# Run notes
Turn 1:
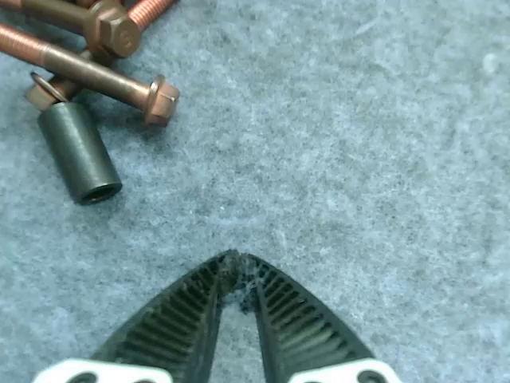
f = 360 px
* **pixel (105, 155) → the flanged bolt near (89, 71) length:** 3.0 cm
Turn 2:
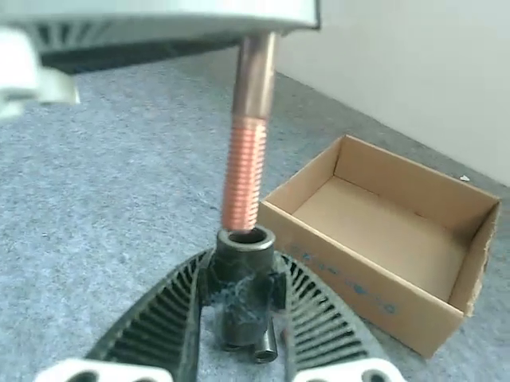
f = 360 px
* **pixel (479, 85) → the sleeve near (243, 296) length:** 41.1 cm
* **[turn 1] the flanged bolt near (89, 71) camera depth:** 12.9 cm
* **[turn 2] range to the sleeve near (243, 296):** 10.6 cm
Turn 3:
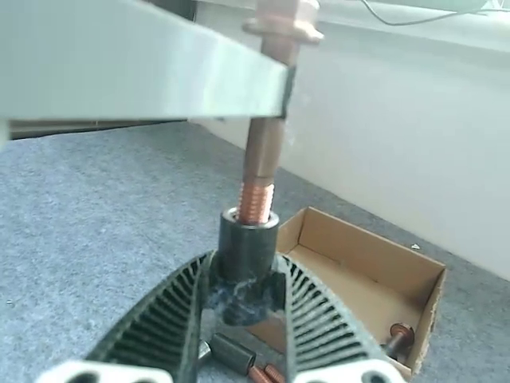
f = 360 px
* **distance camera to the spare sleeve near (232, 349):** 26.9 cm
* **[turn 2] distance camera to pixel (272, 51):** 9.0 cm
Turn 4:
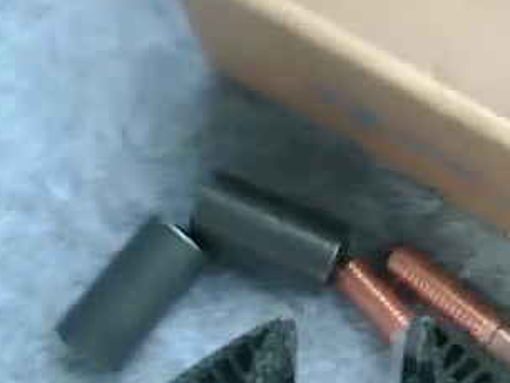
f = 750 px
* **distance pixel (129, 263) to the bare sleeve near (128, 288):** 0.6 cm
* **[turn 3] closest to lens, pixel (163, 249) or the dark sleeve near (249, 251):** the dark sleeve near (249, 251)
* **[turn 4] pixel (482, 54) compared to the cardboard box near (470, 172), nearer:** the cardboard box near (470, 172)
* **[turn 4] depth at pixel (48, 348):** 18.7 cm
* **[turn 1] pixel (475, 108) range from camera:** 14.9 cm
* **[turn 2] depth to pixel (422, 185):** 33.8 cm
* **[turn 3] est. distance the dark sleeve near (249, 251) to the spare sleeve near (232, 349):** 19.5 cm
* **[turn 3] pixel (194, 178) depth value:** 55.4 cm
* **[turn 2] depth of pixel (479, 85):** 40.0 cm
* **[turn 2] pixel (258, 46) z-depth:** 8.8 cm
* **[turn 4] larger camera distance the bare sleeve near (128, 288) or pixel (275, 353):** the bare sleeve near (128, 288)
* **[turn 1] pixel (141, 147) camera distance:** 14.2 cm
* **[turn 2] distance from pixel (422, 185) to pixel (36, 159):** 38.7 cm
